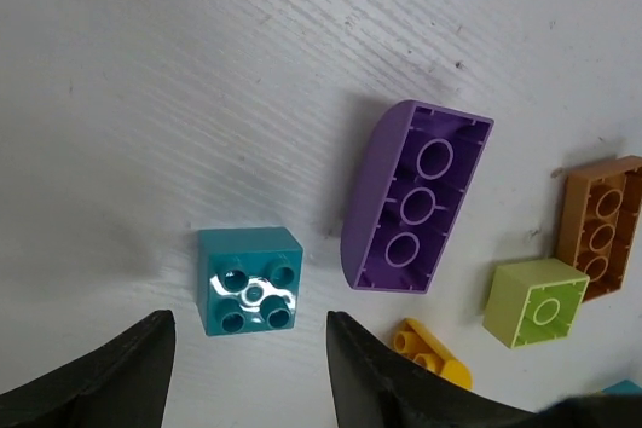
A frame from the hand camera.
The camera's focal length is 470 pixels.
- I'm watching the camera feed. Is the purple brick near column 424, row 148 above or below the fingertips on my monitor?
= above
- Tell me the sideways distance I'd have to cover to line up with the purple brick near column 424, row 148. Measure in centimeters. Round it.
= right by 6
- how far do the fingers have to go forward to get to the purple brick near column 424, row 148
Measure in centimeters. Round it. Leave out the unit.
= 4
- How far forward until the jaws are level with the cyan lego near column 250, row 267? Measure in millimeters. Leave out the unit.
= 15
